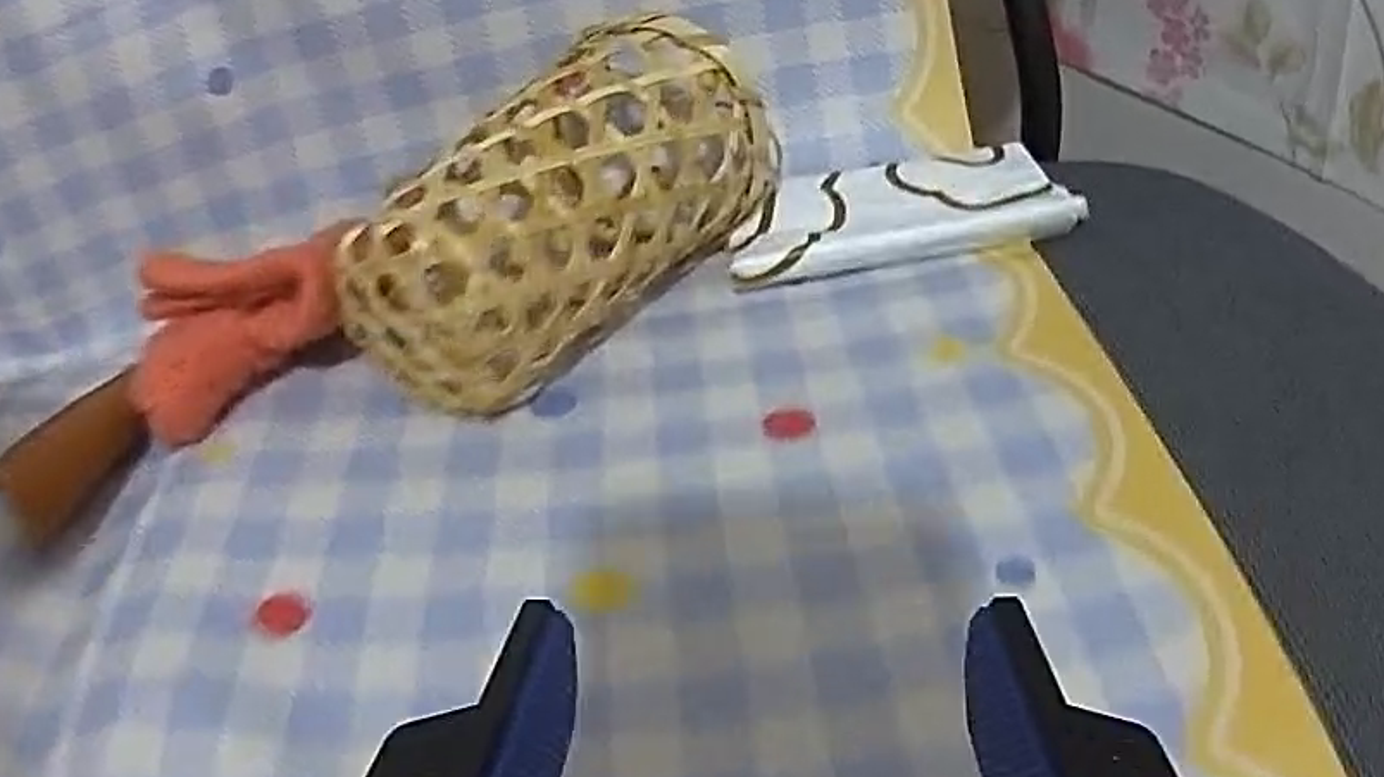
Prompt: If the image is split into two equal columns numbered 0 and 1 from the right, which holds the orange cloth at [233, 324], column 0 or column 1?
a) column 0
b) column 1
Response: b) column 1

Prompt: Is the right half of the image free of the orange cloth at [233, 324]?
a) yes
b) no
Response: a) yes

